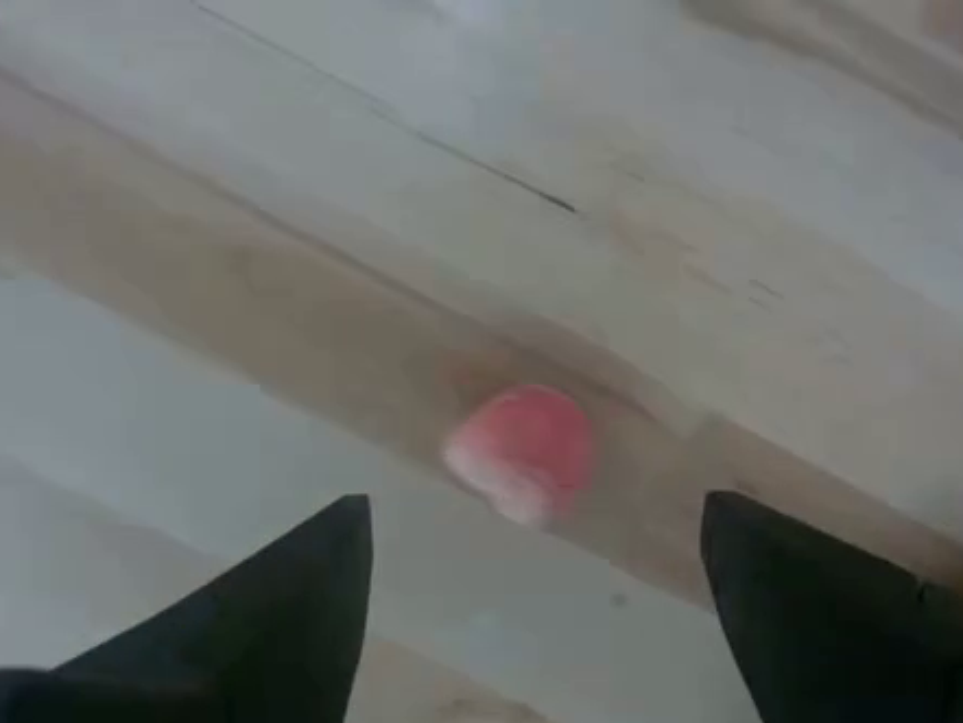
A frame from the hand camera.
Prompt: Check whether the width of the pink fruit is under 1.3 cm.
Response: No

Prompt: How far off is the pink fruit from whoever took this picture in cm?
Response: 15.2

